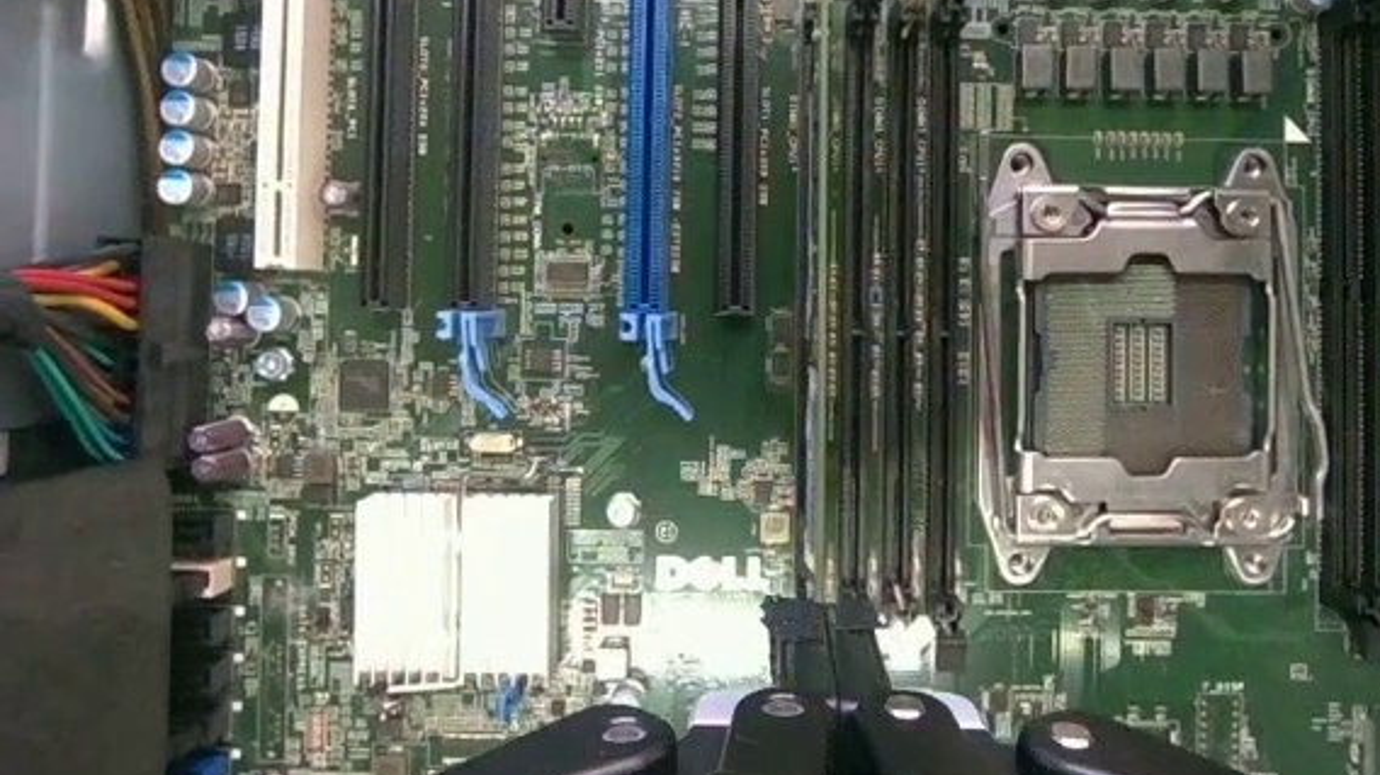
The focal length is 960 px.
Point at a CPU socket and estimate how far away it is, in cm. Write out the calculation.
Position in the image: (1143, 355)
Edge pixels: (1151, 188), (1151, 545)
Size in pixels = 545 - 188 = 357 px
True size ≈ 8.3 cm
Depth = focal length × true size / size in pixels = 960 × 8.3 / 357 = 22.3 cm
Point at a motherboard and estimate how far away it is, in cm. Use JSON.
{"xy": [883, 173], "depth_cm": 22.5}
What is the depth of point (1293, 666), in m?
0.224
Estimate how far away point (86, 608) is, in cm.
17.5
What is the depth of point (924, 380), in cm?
22.4
